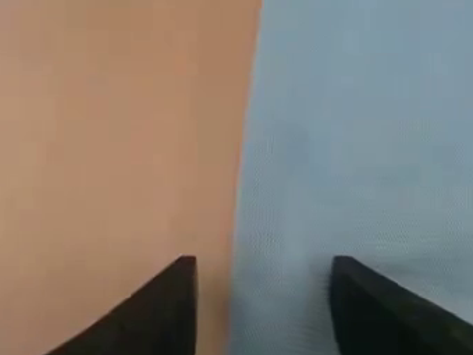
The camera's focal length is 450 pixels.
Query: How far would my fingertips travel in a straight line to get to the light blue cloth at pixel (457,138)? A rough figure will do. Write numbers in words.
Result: six centimetres
